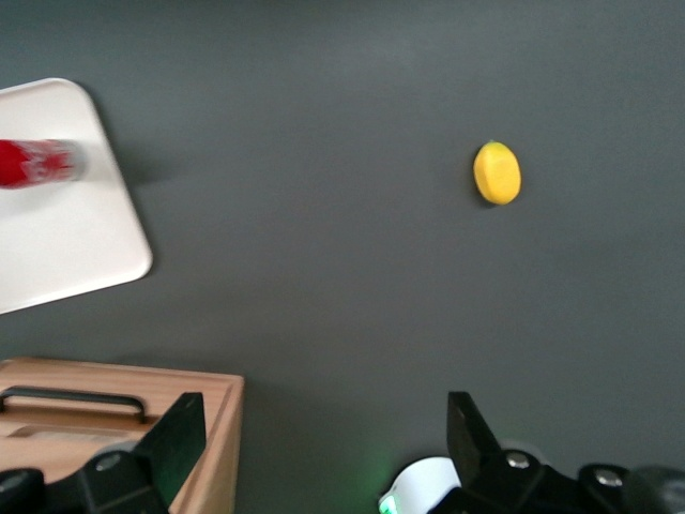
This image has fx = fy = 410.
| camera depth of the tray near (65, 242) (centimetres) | 54.0 |
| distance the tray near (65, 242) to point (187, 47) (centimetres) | 29.8 |
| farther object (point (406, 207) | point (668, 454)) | point (668, 454) |
